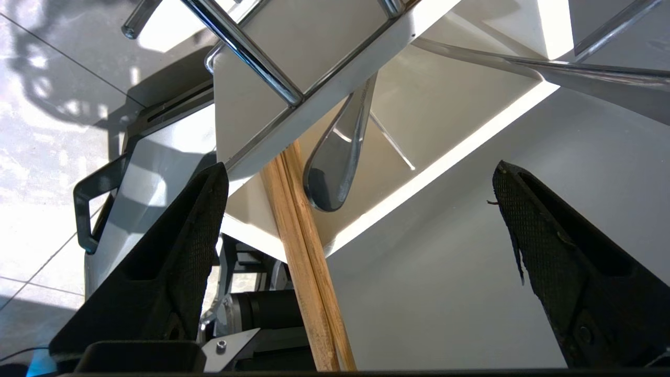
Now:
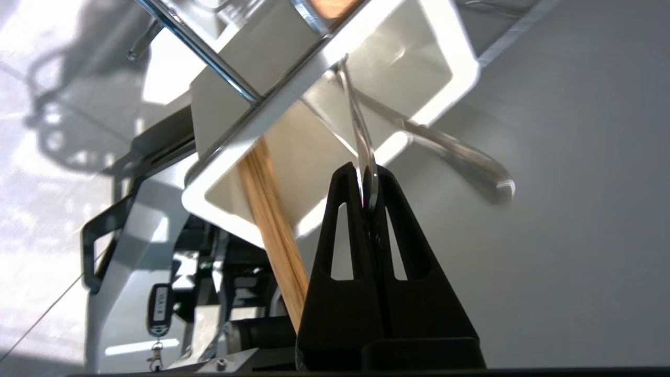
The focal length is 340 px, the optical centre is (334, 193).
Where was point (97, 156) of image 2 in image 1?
[90, 107]
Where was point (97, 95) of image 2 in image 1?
[86, 37]
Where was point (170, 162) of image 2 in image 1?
[168, 122]
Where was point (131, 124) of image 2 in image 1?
[125, 73]
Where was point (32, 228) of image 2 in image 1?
[25, 179]
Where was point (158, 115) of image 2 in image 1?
[156, 64]
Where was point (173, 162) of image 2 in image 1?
[171, 121]
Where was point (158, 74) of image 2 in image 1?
[155, 17]
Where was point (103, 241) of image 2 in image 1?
[99, 199]
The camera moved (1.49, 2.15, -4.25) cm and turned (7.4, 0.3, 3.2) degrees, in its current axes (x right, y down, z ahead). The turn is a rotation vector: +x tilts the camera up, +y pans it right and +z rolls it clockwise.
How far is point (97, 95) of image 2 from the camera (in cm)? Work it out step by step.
In image 1: (86, 37)
Lens distortion: small
Without the rotation = (86, 37) rotated by (-7.4, -0.3, -3.2) degrees = (88, 100)
Parallax in x = 88 - 97 = -9 px, too small to triangulate
Estimated depth ≈ 64.0 cm
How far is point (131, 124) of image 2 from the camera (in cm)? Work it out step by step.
In image 1: (125, 73)
Lens distortion: small
Without the rotation = (125, 73) rotated by (-7.4, -0.3, -3.2) degrees = (125, 132)
Parallax in y = 132 - 124 = 8 px, too small to triangulate
Estimated depth ≈ 68.1 cm
